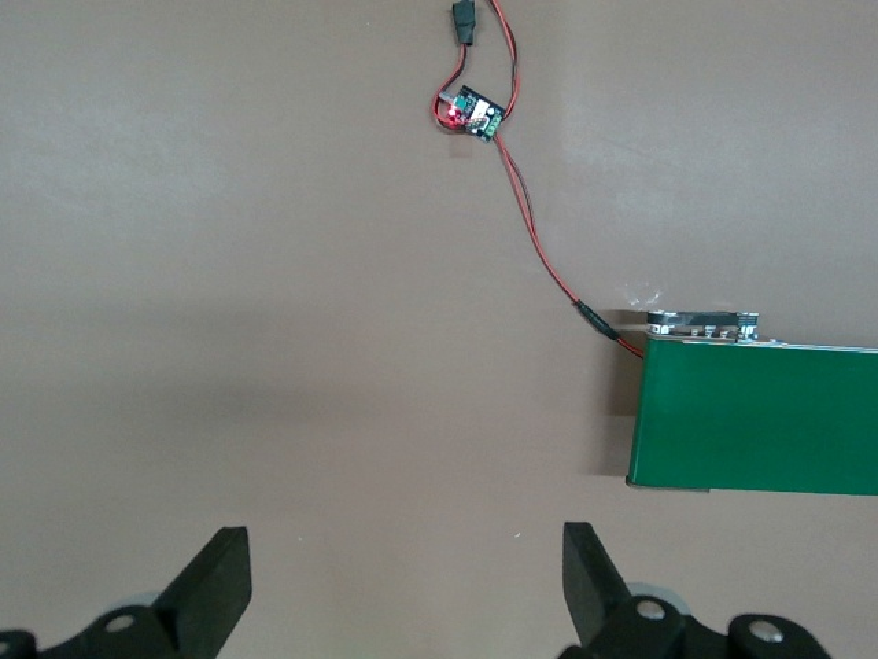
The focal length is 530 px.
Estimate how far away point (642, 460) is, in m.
0.53
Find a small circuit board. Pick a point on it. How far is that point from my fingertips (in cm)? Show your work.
Where the fingertips would meet: pixel (410, 536), depth ≈ 16.4 cm
Small circuit board: pixel (473, 113), depth ≈ 51.4 cm
Forward = object depth - fingertip depth = 51.4 - 16.4 = 35.0 cm
Right of the fingertips ≈ 4.0 cm
Down from the fingertips ≈ -27.8 cm
Total distance = √(forward² + right² + down²) = √(35.0² + 4.0² + (-27.8)²) = 44.9 cm
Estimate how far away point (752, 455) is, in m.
0.52
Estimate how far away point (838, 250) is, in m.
0.55
